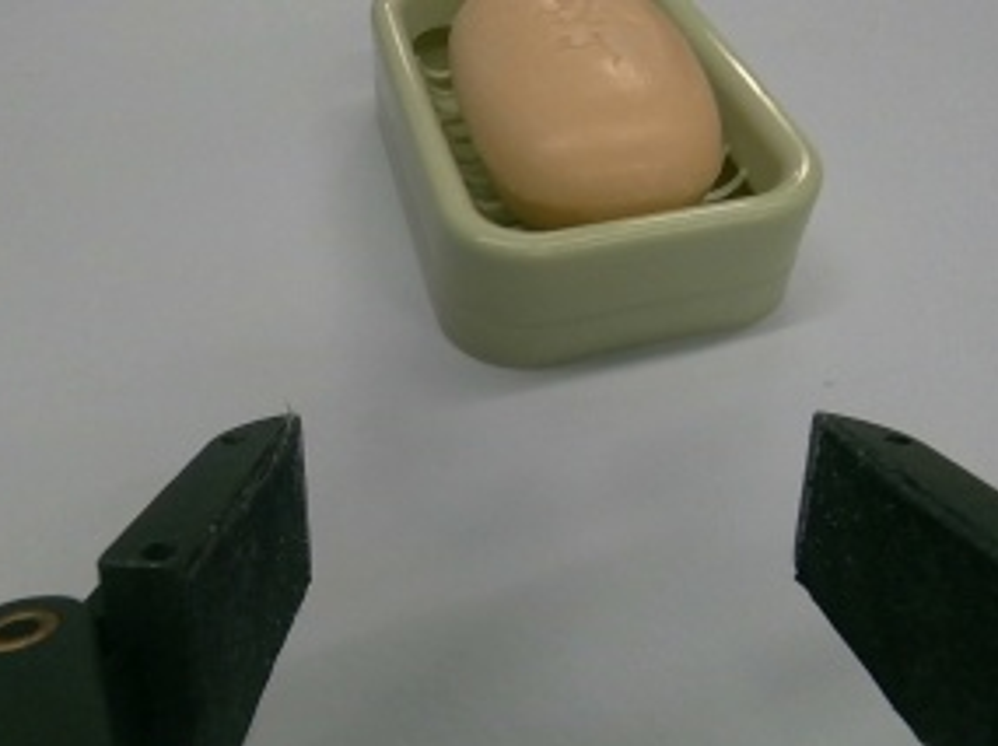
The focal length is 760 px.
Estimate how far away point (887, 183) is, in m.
0.207
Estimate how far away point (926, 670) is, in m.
0.076
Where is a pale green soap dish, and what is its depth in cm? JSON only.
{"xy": [618, 292], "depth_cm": 16.0}
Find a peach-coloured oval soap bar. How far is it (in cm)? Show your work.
Location: (586, 103)
Endpoints: (463, 113), (719, 113)
Apparent size = 719 - 463 = 256 px
Actual size ≈ 5.7 cm
Depth = focal length × actual size / apparent size = 760 × 5.7 / 256 = 16.9 cm
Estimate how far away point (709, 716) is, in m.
0.127
